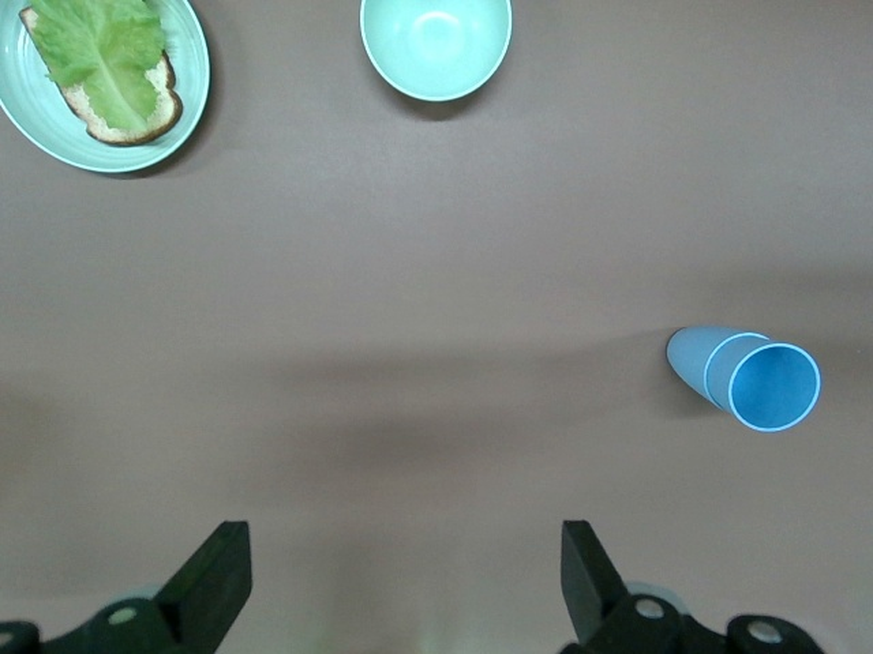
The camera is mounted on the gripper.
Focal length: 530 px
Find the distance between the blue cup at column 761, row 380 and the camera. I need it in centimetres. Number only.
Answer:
51.8
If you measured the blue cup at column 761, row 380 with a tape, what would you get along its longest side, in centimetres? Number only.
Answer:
14.6
